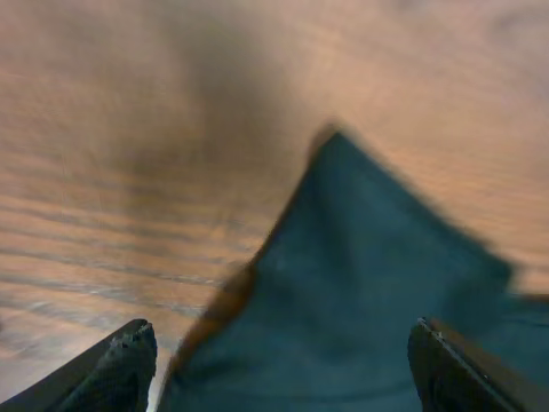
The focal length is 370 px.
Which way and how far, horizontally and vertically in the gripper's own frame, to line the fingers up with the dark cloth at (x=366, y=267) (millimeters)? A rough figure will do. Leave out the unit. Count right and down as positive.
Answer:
50, 58
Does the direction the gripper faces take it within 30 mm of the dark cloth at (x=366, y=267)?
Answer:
nope
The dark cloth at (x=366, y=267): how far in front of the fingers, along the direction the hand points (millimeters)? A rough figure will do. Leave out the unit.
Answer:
113
